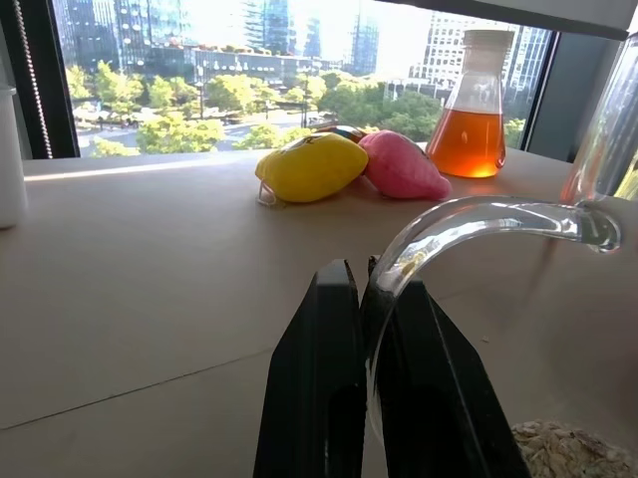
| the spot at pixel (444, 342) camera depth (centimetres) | 7 |
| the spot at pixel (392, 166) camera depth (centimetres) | 36 |
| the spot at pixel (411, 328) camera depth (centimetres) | 7 |
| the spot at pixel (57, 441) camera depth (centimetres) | 13 |
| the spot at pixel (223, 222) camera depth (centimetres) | 31 |
